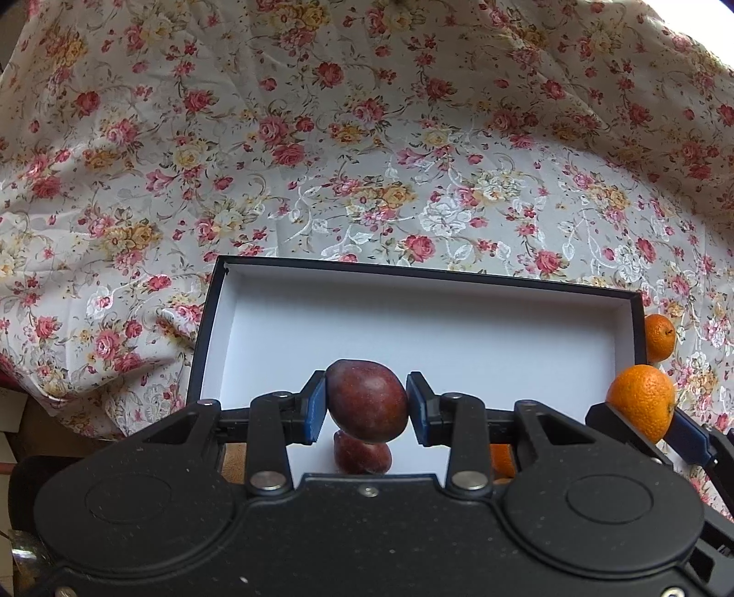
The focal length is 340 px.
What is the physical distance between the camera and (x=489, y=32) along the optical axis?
0.760ft

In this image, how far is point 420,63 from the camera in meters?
0.28

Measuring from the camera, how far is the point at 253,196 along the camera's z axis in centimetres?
31.2

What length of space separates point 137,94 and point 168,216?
0.12m

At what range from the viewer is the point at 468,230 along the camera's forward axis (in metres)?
0.28

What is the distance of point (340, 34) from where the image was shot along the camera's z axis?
24.4cm

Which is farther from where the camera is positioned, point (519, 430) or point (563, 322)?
point (563, 322)

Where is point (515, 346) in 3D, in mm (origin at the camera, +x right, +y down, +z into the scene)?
(108, 35, 240)

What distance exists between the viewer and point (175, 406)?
0.25 metres

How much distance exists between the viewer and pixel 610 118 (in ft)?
0.88

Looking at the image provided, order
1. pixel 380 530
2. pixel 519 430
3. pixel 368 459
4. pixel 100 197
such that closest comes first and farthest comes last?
pixel 380 530 → pixel 519 430 → pixel 368 459 → pixel 100 197

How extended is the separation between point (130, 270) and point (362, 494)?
320mm

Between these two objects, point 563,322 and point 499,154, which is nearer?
point 563,322

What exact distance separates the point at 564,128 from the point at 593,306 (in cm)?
21.6

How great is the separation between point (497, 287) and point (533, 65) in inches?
9.12

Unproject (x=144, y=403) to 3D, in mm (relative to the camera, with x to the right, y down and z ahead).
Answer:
(-207, 95, 253)

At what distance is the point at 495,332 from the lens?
24.5 centimetres

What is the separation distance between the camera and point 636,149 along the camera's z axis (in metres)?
0.28

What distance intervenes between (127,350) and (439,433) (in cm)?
26.5

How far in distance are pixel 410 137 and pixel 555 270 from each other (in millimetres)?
191

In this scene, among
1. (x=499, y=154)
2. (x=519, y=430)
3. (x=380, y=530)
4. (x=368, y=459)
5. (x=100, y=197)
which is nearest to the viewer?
(x=380, y=530)

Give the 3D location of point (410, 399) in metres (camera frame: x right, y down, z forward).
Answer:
(0.015, 0.037, 0.124)

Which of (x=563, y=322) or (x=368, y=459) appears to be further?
(x=563, y=322)
